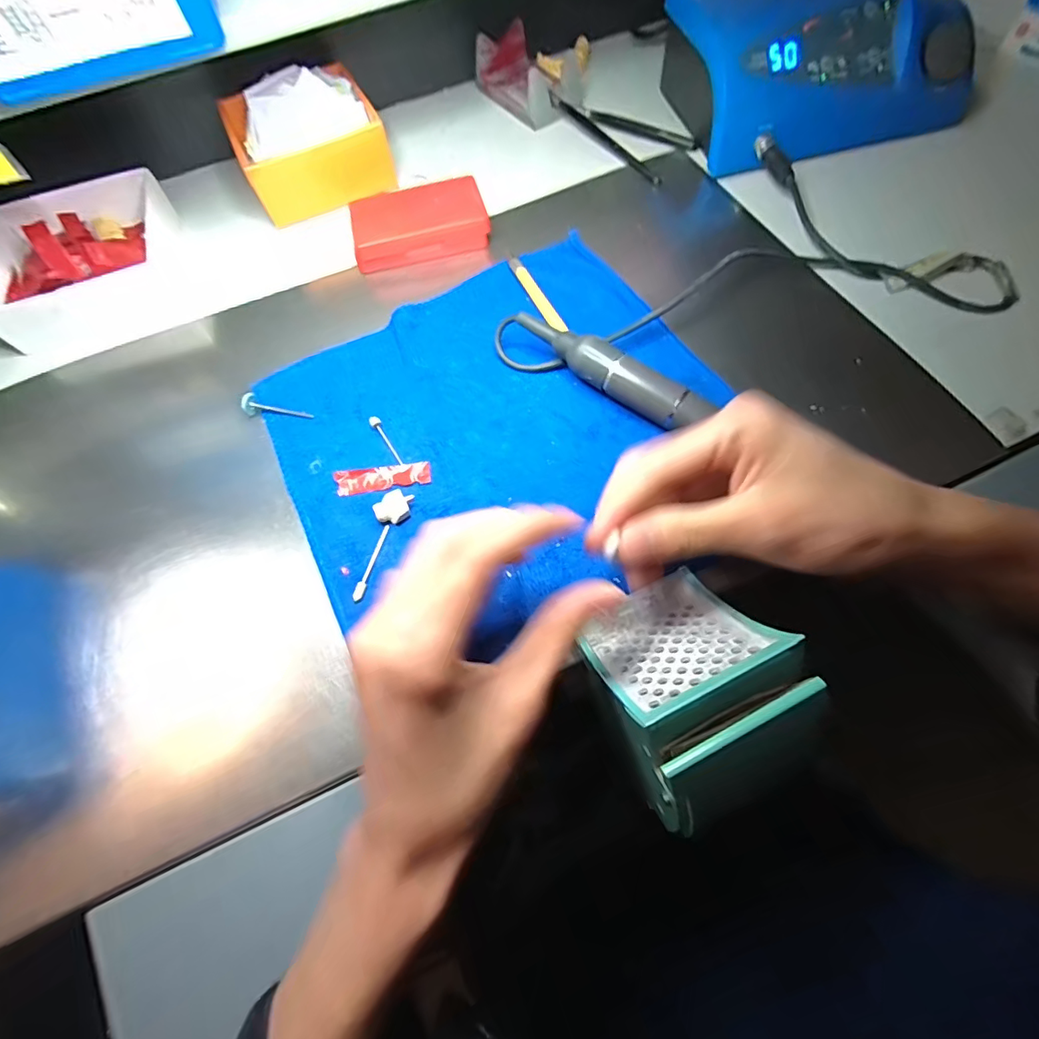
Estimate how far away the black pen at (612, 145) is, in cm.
44.7
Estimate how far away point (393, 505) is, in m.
0.289
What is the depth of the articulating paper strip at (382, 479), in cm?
31.1
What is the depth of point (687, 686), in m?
0.197
